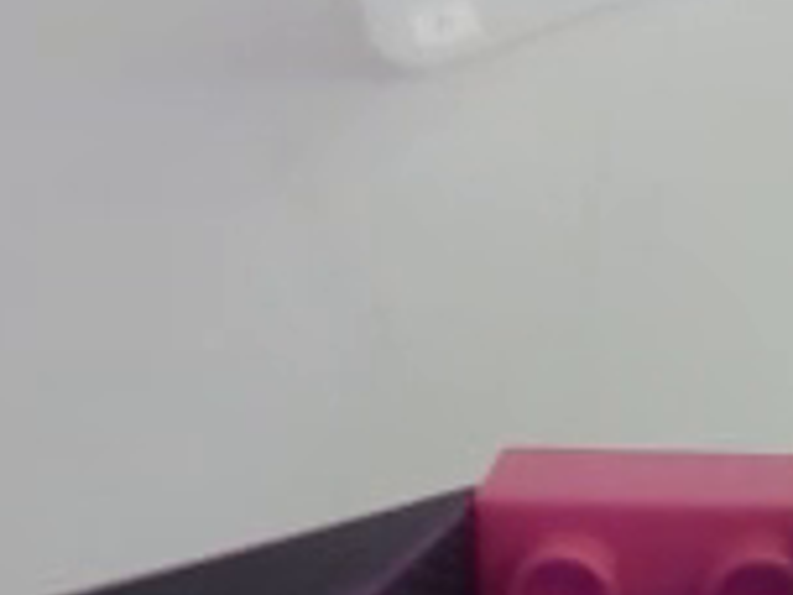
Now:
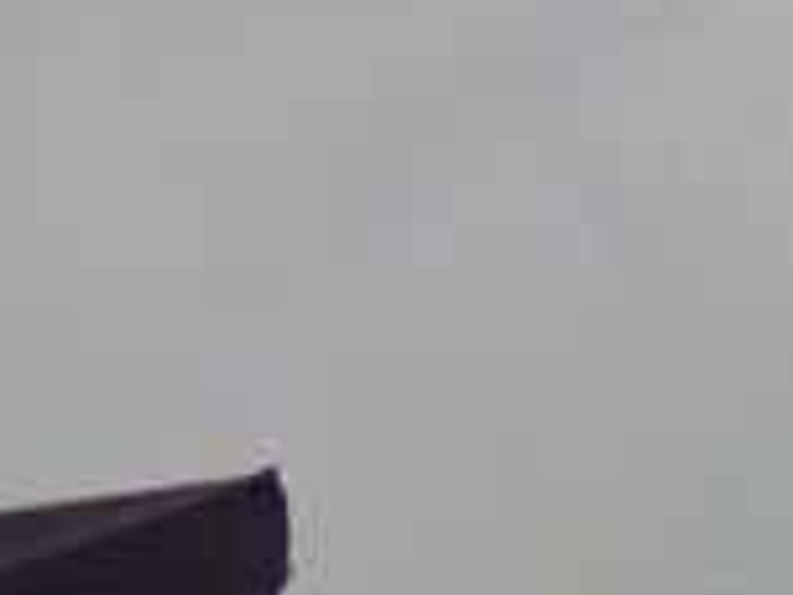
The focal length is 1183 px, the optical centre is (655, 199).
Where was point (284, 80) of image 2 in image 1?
out of view
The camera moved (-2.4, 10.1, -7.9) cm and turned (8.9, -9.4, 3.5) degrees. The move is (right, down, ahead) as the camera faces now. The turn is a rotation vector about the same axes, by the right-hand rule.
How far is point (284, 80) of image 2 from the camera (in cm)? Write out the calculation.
Same point in image 1: out of view, so can't triangulate
Depth by eye ~ 40.7 cm
